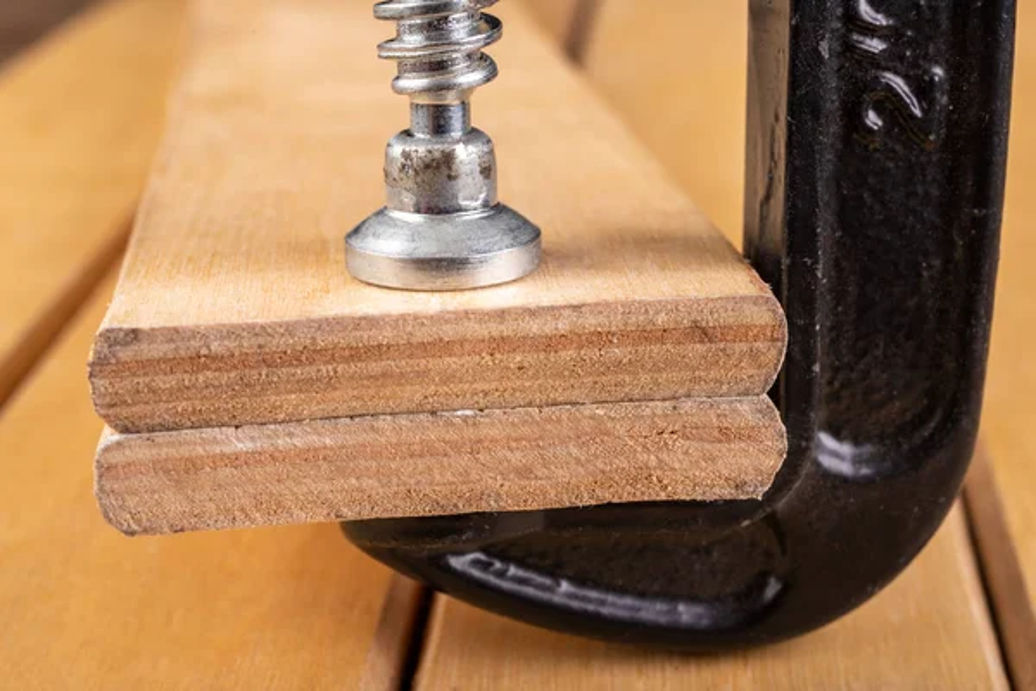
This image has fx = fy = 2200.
What's the camera's distance to the wood plank at pixel (439, 463) in mm? Tell me briefly.
Roughly 166 millimeters.
